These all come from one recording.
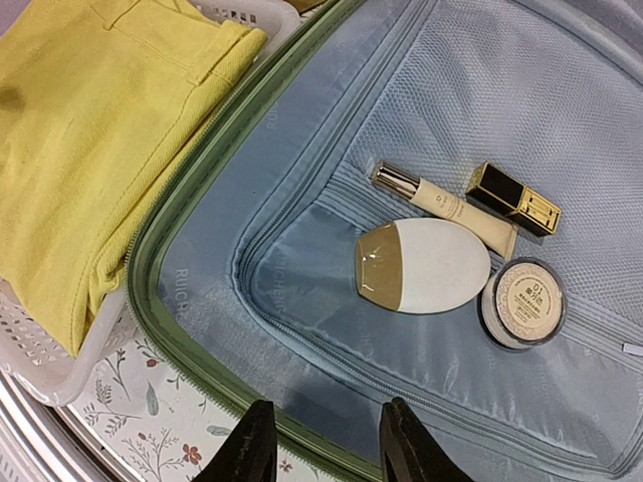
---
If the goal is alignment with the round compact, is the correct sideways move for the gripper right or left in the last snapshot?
right
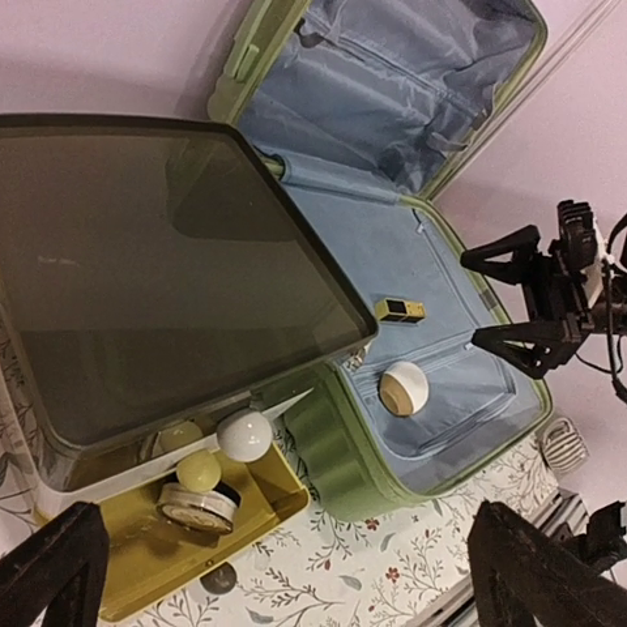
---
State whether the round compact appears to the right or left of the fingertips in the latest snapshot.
left
